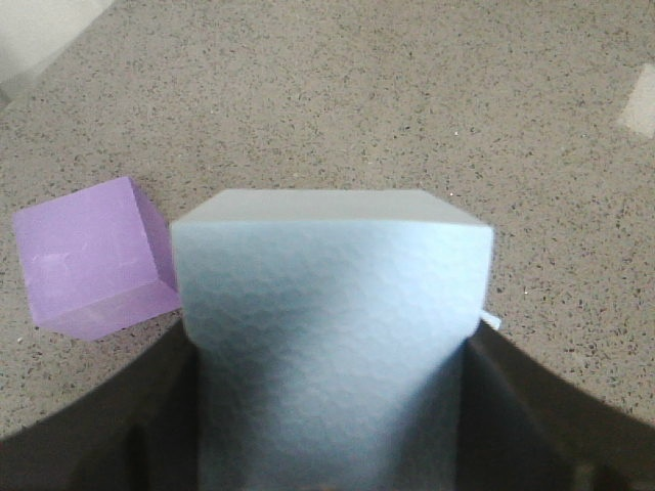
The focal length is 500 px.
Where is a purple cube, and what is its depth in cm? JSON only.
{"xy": [94, 244], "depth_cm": 24.4}
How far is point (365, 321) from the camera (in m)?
0.093
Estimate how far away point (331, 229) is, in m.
0.088
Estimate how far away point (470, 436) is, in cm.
9.4
